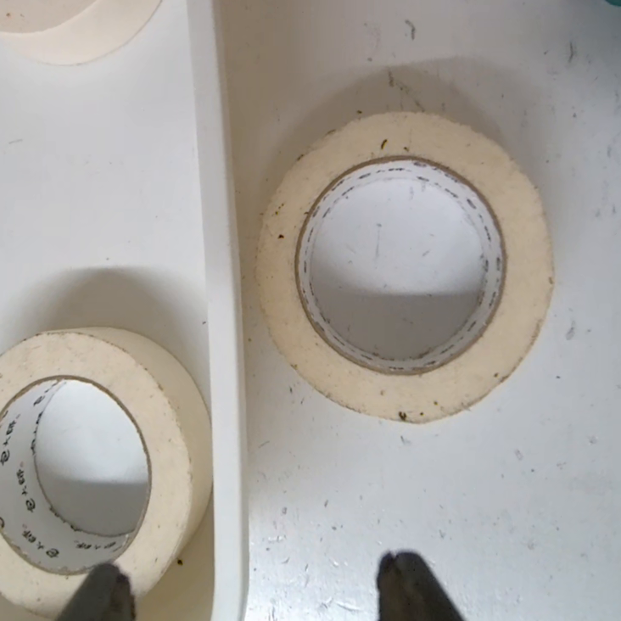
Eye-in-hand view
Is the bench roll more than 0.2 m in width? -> nope
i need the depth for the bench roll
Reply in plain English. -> From the viewpoint of this photo, the bench roll is 0.224 m away.
